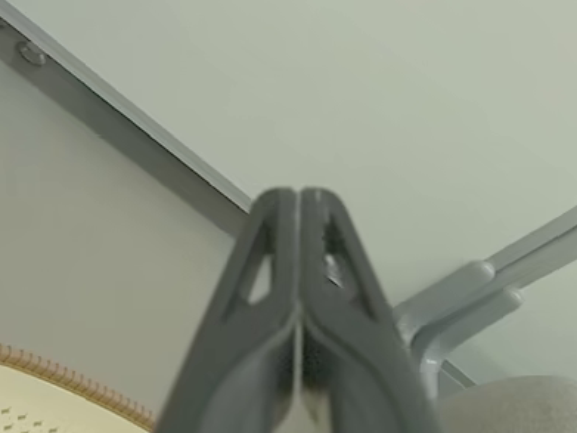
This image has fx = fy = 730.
Between the spot at 213,169 and the spot at 506,37, the object deeper in the scene is the spot at 213,169.
Measured from the camera, the spot at 441,327 is 101.6 cm away.
The z-distance from the camera to the spot at 498,349 is 105.8 cm.
Judging by eye, the spot at 340,175 is 86.8 cm from the camera.
